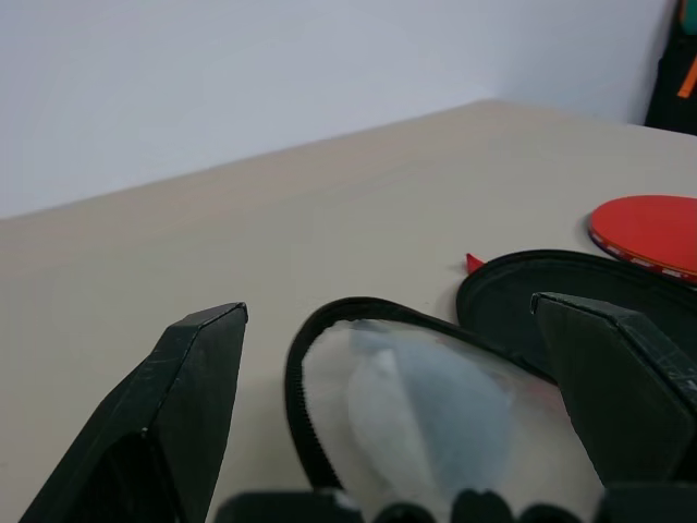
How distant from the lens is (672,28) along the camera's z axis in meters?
1.030

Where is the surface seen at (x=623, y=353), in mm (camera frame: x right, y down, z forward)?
(45, 15, 71)

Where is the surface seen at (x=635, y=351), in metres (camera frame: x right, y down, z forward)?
(0.046, 0.014, 0.069)

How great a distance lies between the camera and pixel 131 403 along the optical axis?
61 millimetres

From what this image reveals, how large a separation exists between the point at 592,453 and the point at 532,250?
0.991ft

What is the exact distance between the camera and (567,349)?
0.295 ft

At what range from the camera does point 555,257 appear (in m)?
0.336

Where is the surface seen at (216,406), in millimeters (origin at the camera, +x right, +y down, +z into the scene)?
(-25, 27, 80)

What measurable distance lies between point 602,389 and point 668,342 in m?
0.014

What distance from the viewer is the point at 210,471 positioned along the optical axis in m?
0.075

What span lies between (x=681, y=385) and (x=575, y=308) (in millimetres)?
27

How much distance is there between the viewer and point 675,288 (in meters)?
0.295

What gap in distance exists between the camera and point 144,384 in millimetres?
64

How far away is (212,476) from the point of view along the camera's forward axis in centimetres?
7.6

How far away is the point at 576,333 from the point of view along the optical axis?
0.282 ft

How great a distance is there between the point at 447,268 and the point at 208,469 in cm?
28.7
